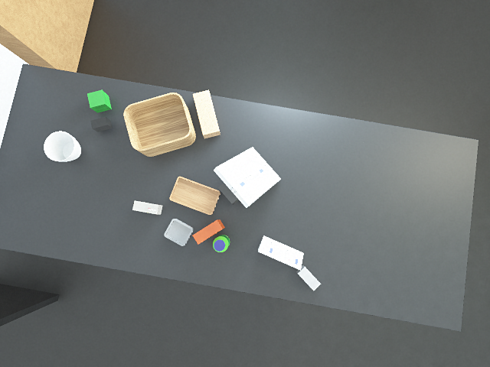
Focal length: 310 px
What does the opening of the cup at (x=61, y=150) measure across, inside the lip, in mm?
89

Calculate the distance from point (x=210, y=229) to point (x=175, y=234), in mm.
156

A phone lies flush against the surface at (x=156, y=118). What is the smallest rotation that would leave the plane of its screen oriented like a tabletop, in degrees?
0

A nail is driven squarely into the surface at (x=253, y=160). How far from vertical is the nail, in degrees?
46

